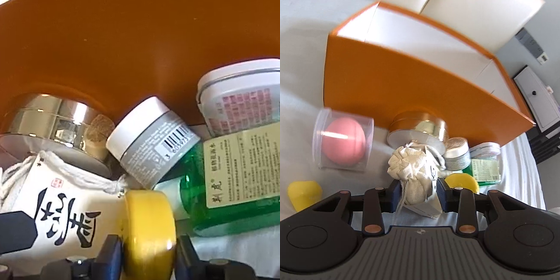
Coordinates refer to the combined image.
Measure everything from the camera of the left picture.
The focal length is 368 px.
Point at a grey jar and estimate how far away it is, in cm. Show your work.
Pixel: (150, 140)
Opposite edges: (123, 167), (176, 114)
Apparent size = √((176 - 123)² + (167 - 114)²) = 75 px
Real size ≈ 3.7 cm
Distance = focal length × real size / apparent size = 368 × 3.7 / 75 = 18.2 cm
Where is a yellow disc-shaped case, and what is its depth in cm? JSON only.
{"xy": [147, 238], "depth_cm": 12.5}
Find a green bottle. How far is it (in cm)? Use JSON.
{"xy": [263, 180], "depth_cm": 15.5}
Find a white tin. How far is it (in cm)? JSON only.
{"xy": [248, 97], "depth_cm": 15.3}
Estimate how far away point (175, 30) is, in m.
0.156
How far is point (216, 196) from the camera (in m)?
0.162
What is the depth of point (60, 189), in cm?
17.5
